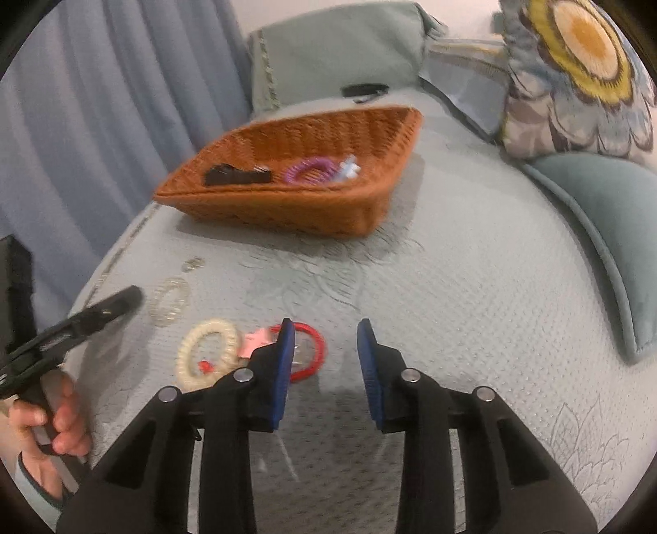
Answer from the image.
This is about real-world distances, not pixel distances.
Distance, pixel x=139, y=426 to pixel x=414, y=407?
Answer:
0.081 m
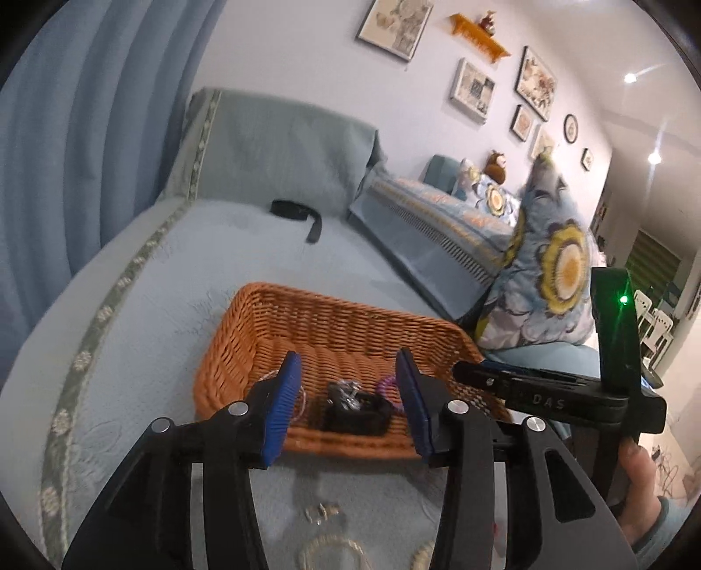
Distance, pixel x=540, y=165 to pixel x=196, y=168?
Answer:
1.029 m
